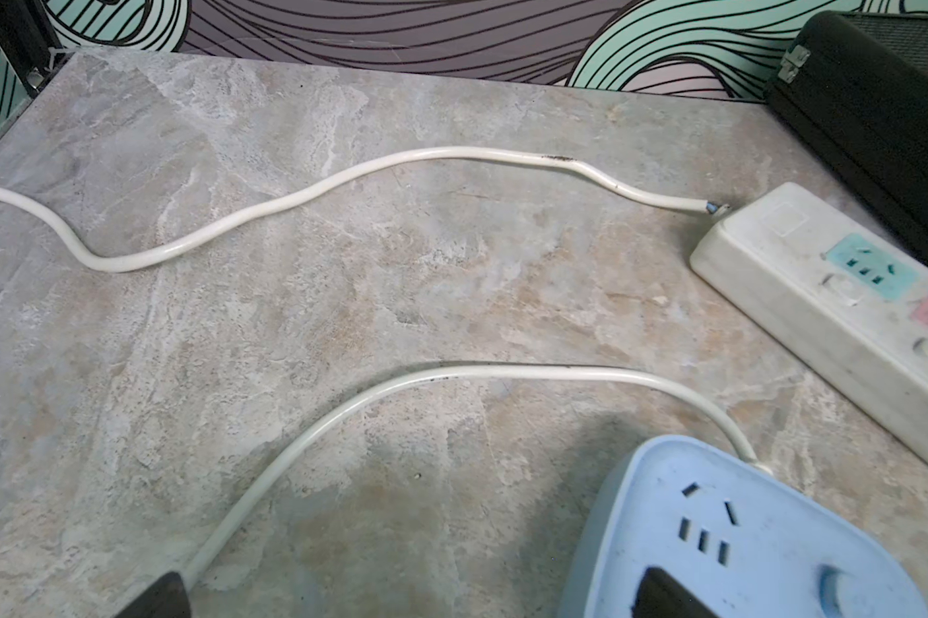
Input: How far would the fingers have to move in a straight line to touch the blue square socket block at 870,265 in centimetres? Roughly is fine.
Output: Roughly 28 cm
